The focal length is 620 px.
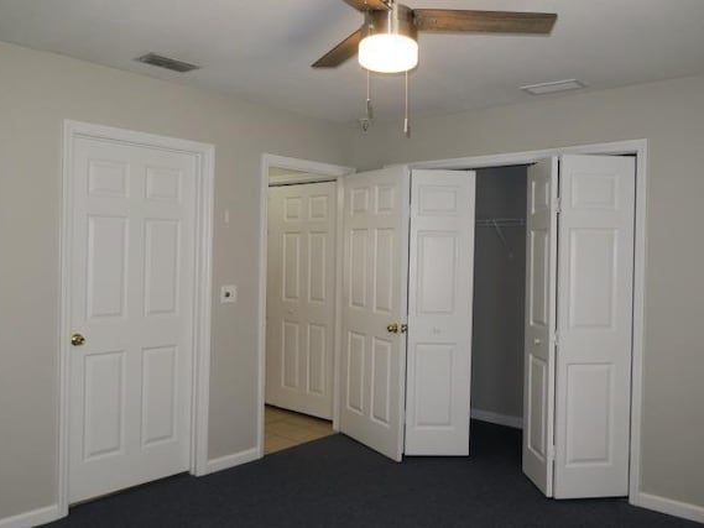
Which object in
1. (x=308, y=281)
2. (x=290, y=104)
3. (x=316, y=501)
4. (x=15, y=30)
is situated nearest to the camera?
(x=15, y=30)

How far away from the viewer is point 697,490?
11.1 ft

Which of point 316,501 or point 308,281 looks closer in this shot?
point 316,501

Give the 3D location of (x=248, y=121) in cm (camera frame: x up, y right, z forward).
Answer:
(96, -70, 422)

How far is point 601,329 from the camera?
362 centimetres

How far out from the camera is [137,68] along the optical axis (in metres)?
3.52

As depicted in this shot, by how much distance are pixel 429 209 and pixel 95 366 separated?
2363 millimetres

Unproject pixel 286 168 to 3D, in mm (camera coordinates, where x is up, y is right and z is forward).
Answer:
(696, -478, 4541)

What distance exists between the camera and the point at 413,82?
12.0 ft

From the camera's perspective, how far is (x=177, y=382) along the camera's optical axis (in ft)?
13.1

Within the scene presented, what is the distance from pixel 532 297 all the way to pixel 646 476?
4.01 ft

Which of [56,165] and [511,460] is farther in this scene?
[511,460]

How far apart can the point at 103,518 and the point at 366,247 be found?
240 cm

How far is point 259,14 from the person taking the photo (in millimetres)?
2681

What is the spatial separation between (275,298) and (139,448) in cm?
209

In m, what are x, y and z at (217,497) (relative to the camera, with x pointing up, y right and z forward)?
(-1.37, -0.79, 3.65)

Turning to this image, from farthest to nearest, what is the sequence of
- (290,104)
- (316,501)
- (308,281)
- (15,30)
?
1. (308,281)
2. (290,104)
3. (316,501)
4. (15,30)

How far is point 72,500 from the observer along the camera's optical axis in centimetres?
349

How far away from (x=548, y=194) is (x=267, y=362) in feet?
10.2

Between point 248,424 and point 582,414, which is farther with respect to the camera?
point 248,424

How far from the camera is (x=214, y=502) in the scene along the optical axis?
3576 millimetres

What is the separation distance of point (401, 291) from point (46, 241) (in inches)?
87.5

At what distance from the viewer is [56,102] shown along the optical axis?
3308 mm
